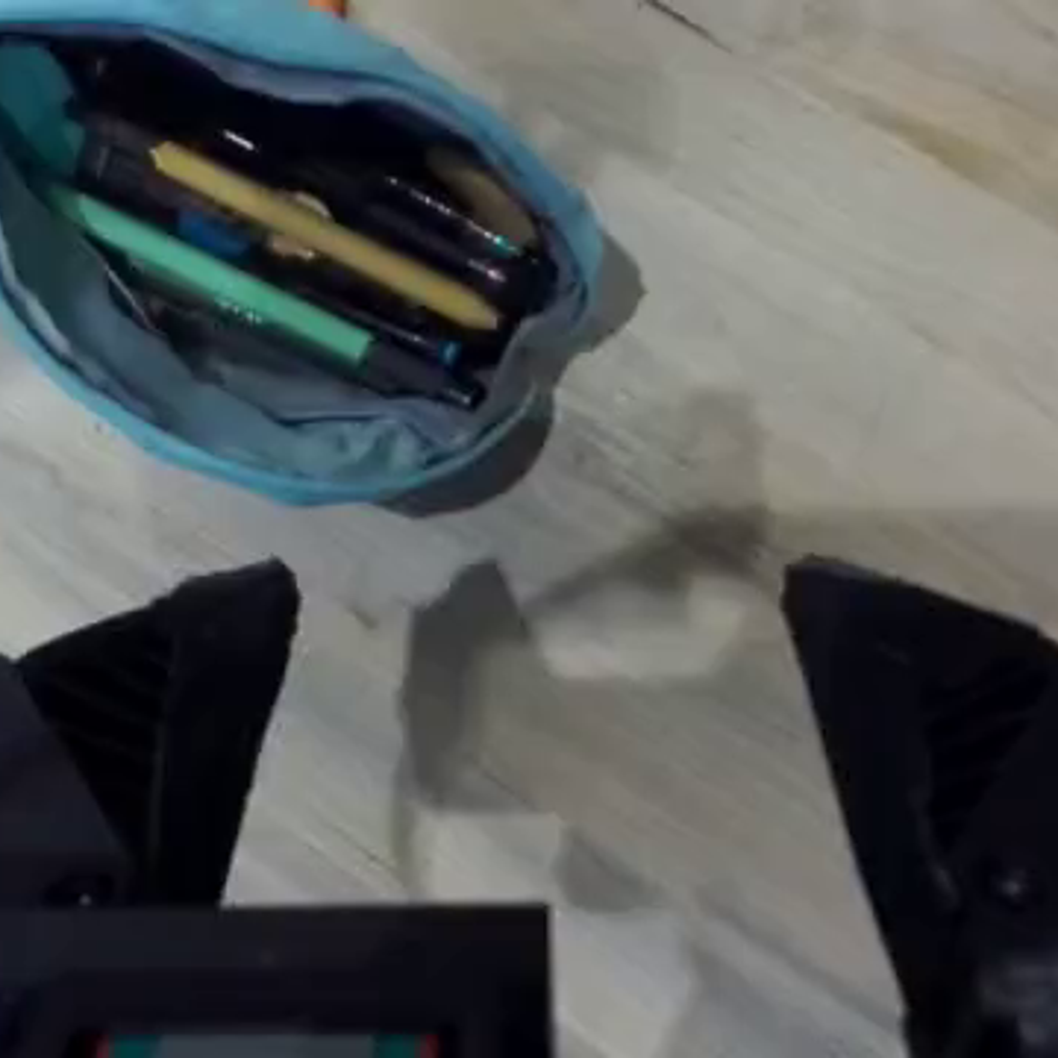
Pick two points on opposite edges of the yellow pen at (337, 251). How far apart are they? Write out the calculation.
Actual size ≈ 11.2 cm
Opposite edges: (152, 155), (483, 328)
Size in pixels = √((483 − 152)² + (328 − 155)²) = 373 px
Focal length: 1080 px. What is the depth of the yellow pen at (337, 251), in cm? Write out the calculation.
Distance from the camera = focal length × actual size / size in pixels = 1080 × 11.2 / 373 = 32.4 cm
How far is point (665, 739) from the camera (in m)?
0.330
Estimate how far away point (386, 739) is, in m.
0.342
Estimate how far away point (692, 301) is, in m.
0.329
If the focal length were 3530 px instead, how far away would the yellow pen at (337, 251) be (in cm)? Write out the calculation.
Distance from the camera = focal length × actual size / size in pixels = 3530 × 11.2 / 373 = 106.0 cm
